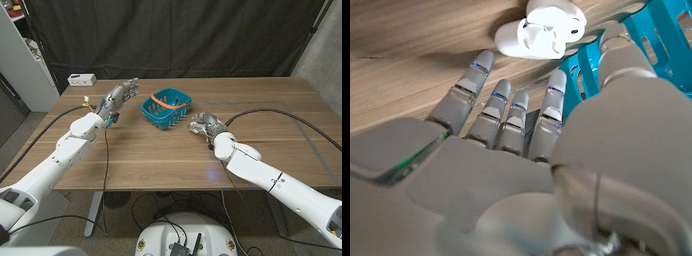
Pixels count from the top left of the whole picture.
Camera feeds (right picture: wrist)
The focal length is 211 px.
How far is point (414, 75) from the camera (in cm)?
17.4
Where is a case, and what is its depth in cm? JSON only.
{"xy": [540, 25], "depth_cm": 13.5}
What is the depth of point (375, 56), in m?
0.135
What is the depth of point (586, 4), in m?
0.168
